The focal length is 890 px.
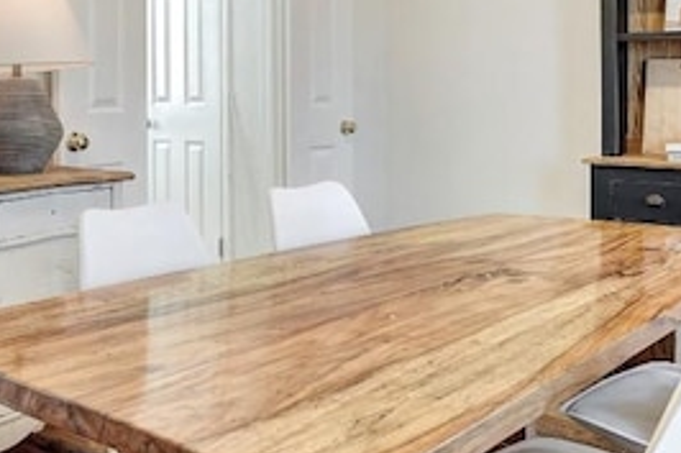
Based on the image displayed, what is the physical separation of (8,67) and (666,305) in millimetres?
1789

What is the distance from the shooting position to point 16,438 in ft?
7.93

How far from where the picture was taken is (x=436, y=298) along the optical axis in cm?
155

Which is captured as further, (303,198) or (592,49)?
(592,49)

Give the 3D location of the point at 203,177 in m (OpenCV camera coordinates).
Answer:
(-0.66, -0.24, 4.25)

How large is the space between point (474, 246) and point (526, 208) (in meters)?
2.04

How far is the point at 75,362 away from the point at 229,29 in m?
3.04

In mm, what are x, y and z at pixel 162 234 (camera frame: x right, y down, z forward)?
(-383, 13, 1904)

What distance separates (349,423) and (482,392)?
18 centimetres

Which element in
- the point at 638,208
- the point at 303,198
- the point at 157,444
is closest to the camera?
the point at 157,444

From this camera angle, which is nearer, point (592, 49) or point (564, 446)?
point (564, 446)

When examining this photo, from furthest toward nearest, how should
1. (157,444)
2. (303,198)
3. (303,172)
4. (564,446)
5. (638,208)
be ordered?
1. (303,172)
2. (638,208)
3. (303,198)
4. (564,446)
5. (157,444)

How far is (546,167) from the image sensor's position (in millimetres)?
3943

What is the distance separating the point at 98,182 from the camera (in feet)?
8.15

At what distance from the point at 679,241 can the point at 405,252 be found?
0.66 m

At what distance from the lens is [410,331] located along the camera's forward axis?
134 centimetres

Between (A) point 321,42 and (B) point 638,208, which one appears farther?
(A) point 321,42

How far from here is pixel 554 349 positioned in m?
1.25

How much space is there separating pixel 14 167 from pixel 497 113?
232cm

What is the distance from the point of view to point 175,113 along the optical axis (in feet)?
14.2

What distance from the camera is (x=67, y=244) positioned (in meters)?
2.47

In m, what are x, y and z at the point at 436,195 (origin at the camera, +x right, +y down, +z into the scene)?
(0.45, -0.16, 4.28)

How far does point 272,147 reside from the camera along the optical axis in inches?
151
